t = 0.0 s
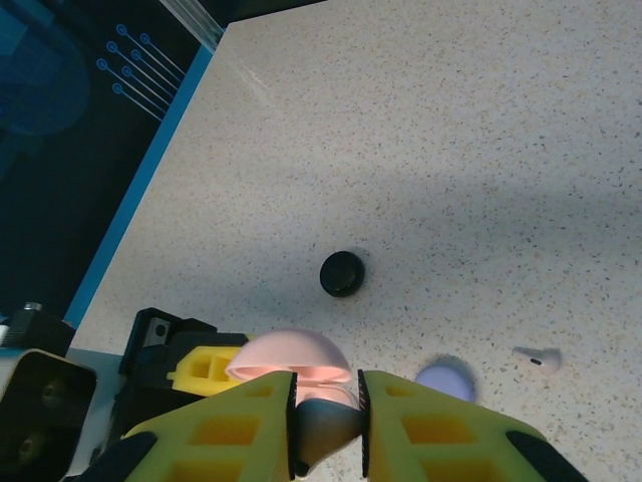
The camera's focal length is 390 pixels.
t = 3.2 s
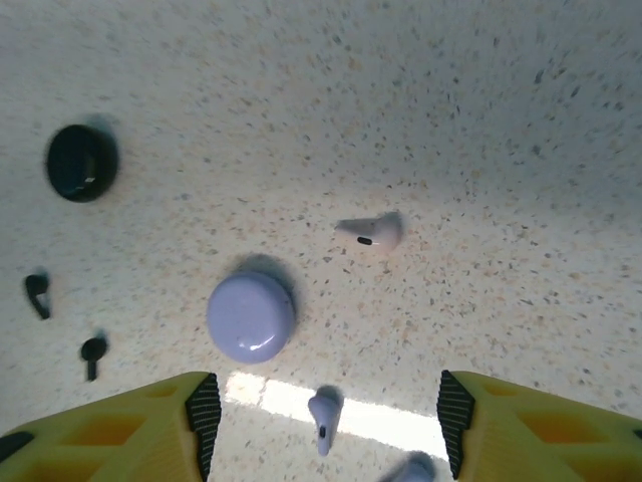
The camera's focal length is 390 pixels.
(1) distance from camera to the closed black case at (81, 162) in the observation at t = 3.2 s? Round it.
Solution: 24 cm, roughly.
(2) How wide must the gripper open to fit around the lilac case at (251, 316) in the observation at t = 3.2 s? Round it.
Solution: Just about 5 cm.
